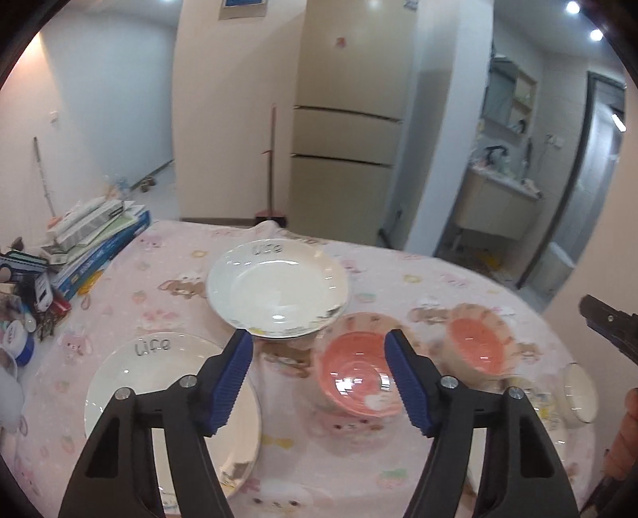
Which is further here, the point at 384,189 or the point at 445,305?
the point at 384,189

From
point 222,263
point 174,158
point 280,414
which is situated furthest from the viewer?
point 174,158

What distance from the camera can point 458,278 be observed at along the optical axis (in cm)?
44.2

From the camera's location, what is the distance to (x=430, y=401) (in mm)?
65

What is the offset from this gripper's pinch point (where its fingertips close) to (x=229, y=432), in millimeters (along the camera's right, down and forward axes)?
(-84, 120, 52)

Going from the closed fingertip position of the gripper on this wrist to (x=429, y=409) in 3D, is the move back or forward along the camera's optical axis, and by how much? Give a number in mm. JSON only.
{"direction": "back", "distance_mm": 67}

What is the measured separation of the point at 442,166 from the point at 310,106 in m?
0.788

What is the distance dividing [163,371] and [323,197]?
113.6 cm

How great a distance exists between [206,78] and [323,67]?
0.887 metres

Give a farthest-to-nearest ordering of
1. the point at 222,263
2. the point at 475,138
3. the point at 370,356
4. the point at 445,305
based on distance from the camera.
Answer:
the point at 475,138, the point at 445,305, the point at 222,263, the point at 370,356

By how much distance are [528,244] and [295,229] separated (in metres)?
1.950

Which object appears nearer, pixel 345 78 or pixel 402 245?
pixel 345 78

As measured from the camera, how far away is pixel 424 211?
136.7cm

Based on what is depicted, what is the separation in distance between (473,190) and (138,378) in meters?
1.707

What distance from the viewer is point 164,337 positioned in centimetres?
23.4

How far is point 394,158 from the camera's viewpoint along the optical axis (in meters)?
1.095

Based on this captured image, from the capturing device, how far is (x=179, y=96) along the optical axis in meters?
1.160

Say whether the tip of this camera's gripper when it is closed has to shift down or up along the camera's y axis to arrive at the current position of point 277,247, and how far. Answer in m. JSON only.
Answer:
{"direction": "up", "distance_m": 0.072}

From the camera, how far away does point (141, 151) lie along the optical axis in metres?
2.299

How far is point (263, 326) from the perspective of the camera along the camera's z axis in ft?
0.977

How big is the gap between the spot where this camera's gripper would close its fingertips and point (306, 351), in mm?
169

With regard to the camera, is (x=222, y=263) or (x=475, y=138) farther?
(x=475, y=138)

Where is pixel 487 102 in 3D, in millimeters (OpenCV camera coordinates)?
(1276, -1259, 1189)

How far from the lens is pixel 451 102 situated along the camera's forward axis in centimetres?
93.4

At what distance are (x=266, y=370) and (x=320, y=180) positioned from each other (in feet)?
3.532

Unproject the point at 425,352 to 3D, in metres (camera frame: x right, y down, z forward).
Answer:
(0.145, 0.113, 0.297)

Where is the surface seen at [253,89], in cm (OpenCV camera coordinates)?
(-41.1, -113.6, 119.9)
